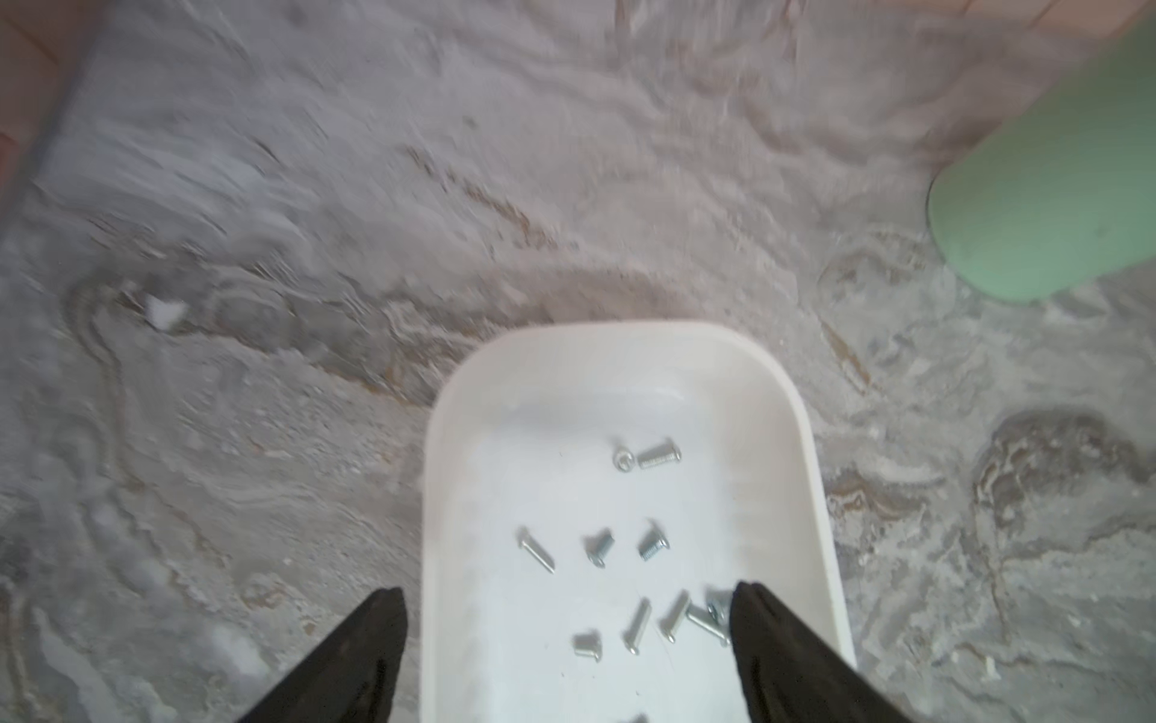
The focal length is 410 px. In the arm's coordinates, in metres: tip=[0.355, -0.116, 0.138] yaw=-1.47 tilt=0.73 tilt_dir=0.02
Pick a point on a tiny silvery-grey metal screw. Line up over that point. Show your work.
Tiny silvery-grey metal screw: at (632, 636)
Going straight down, the gripper lands at: (552, 535)
Gap right in the picture ≈ 0.041 m
Gap up in the picture ≈ -0.045 m
Picture right, in the arm's axes = (cos(yaw), sin(yaw)) = (cos(-1.47), sin(-1.47)) = (0.101, -0.995)
Picture up, in the arm's axes = (-sin(yaw), cos(yaw)) = (0.995, 0.101)
Move = gap right · picture right + gap up · picture up = 0.041 · (0.101, -0.995) + (-0.045) · (0.995, 0.101) = (-0.041, -0.045) m
Target = tip + move = (0.355, -0.116) + (-0.041, -0.045) = (0.314, -0.161) m
Length of the move = √((-0.041)² + (-0.045)²) = 0.061 m
Lined up already (within 0.02 m)? 0.061 ≥ 0.02, so no
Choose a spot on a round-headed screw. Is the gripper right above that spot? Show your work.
Round-headed screw: at (664, 453)
Going straight down, the gripper lands at: (552, 535)
Gap right in the picture ≈ 0.061 m
Gap up in the picture ≈ 0.039 m
Picture right, in the arm's axes = (cos(yaw), sin(yaw)) = (cos(-1.47), sin(-1.47)) = (0.101, -0.995)
Picture up, in the arm's axes = (-sin(yaw), cos(yaw)) = (0.995, 0.101)
Move = gap right · picture right + gap up · picture up = 0.061 · (0.101, -0.995) + 0.039 · (0.995, 0.101) = (0.045, -0.057) m
Target = tip + move = (0.355, -0.116) + (0.045, -0.057) = (0.400, -0.173) m
Length of the move = √(0.045² + (-0.057)²) = 0.073 m
Lined up (within 0.02 m)? 0.073 ≥ 0.02, so no
